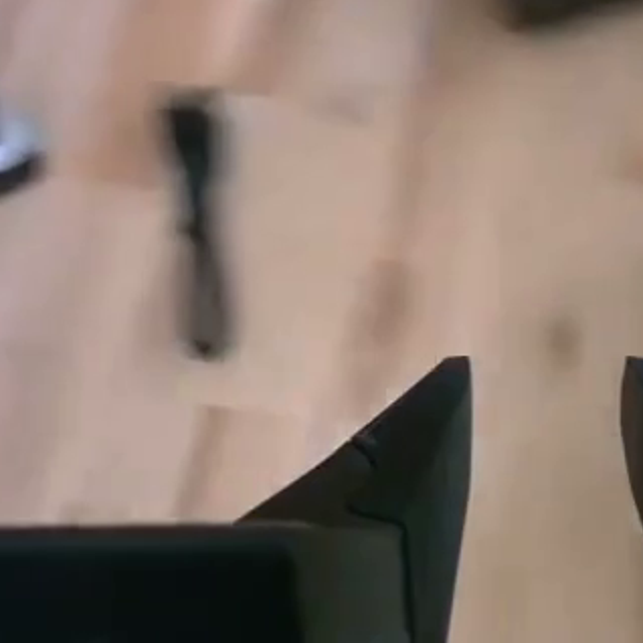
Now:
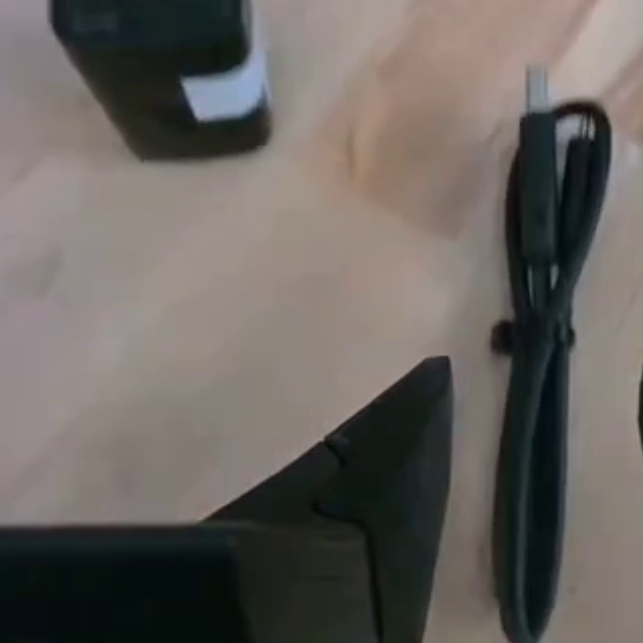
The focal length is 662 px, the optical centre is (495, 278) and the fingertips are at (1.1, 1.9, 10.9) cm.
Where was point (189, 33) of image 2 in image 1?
out of view
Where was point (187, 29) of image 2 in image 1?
out of view
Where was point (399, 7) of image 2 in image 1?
[99, 63]
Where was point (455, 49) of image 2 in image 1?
[139, 76]
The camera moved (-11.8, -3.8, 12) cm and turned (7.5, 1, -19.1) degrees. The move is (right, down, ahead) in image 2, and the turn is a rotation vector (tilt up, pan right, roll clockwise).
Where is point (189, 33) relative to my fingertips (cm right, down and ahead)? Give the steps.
Same point in image 1: out of view, so can't triangulate
Estimated depth ≈ 11.6 cm
Right of the camera = (x − centre x) × depth / focal length = (189 − 495) × 11.6 / 662 = -5.4 cm
Down from the camera = (y − centre y) × depth / focal length = (33 − 278) × 11.6 / 662 = -4.3 cm
From the fingertips = (right, down, depth) − fingertips = (-5.4, -4.3, 11.6) − (1.1, 1.9, 10.9) = (-6.5, -6.2, 0.7) cm
Between the fingers? no
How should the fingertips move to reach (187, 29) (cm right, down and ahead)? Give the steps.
Same point in image 1: out of view, so can't triangulate
Estimated depth ≈ 11.6 cm
Right of the camera = (x − centre x) × depth / focal length = (187 − 495) × 11.6 / 662 = -5.4 cm
Down from the camera = (y − centre y) × depth / focal length = (29 − 278) × 11.6 / 662 = -4.4 cm
From the fingertips = (right, down, depth) − fingertips = (-5.4, -4.4, 11.6) − (1.1, 1.9, 10.9) = (-6.5, -6.3, 0.7) cm
Between the fingers? no
